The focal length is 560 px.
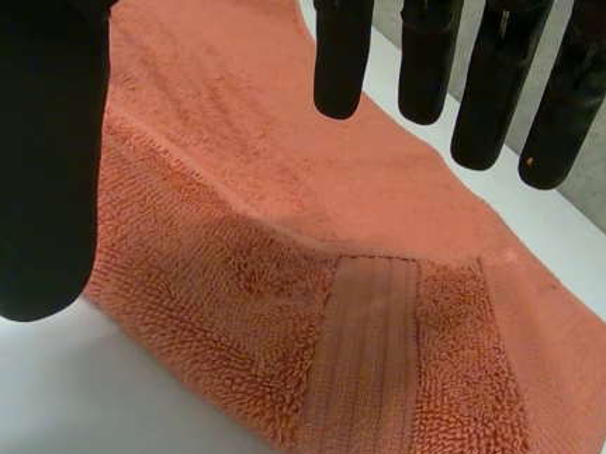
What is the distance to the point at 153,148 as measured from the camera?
0.705ft

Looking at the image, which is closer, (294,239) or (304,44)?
(294,239)

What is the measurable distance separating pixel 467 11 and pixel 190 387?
64.7 centimetres

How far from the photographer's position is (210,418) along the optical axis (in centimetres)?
14.7

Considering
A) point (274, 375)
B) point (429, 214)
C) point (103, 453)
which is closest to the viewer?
point (103, 453)

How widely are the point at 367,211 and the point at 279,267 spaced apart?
0.10 metres

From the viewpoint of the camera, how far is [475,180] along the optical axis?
1.546ft

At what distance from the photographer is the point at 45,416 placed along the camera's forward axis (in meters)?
0.13

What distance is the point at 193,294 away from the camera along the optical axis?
0.563ft

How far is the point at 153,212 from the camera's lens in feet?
0.63

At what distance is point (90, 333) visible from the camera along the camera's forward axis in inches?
5.94

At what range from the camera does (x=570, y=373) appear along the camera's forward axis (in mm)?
271

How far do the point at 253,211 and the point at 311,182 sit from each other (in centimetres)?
5.9

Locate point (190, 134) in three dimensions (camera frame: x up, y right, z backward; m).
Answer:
(0.041, -0.050, -0.254)

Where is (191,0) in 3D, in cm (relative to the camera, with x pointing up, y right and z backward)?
(14.9, -7.3, -38.0)

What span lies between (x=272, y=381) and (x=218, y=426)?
0.063ft

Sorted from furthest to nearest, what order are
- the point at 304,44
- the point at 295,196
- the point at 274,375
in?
the point at 304,44
the point at 295,196
the point at 274,375

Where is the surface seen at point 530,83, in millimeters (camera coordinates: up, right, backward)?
(166, 264, -638)

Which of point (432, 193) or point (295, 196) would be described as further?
point (432, 193)

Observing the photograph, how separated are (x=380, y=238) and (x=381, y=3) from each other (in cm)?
56.5

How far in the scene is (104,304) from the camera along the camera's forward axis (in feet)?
0.52

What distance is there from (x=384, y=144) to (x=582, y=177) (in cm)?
35.4

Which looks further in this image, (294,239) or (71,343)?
(294,239)
